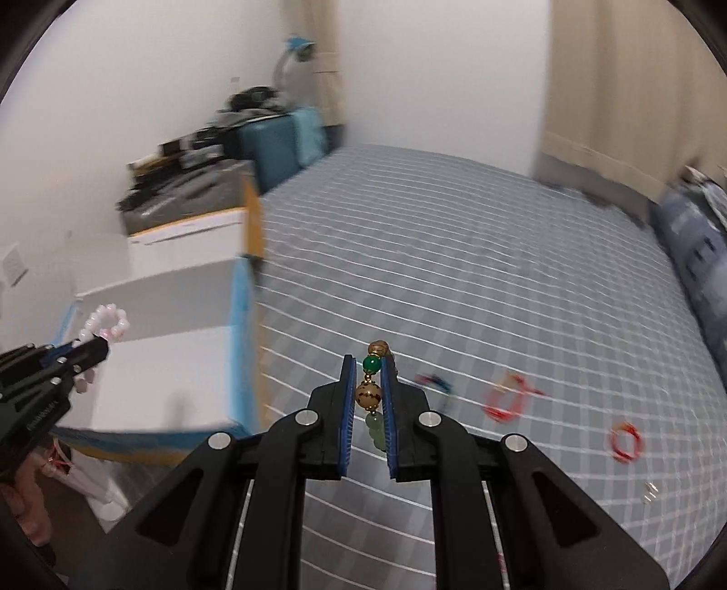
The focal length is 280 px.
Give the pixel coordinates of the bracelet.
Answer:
[107, 322]

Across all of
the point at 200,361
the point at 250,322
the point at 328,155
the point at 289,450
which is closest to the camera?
the point at 289,450

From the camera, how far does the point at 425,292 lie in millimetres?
495

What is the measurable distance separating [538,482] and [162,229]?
2.316ft

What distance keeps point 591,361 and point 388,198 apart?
27.33 inches

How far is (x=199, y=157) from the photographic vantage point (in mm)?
700

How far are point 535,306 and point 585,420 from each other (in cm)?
24.9

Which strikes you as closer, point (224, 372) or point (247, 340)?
point (247, 340)

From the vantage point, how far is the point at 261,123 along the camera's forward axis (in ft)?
2.607

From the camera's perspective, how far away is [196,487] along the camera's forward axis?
0.046 meters

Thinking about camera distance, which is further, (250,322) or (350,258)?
(350,258)

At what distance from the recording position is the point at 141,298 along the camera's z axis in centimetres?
32.4

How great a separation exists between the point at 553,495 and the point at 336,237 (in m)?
0.644

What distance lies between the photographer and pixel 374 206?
2.539 feet

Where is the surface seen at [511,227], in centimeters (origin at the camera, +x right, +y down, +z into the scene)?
(40.0, -19.7, 71.5)

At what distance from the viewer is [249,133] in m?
0.783

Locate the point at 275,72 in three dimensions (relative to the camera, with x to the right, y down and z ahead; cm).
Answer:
(-44.8, -103.6, 93.1)

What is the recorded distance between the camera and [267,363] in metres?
0.365

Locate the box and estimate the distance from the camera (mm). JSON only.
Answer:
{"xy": [173, 377], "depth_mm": 327}
